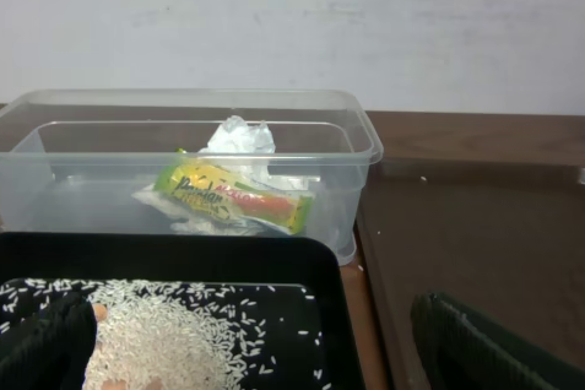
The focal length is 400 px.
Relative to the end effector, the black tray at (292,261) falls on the right.
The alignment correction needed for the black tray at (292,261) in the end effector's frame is 3 cm right and 13 cm down.
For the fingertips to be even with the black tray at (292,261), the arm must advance 17 cm.
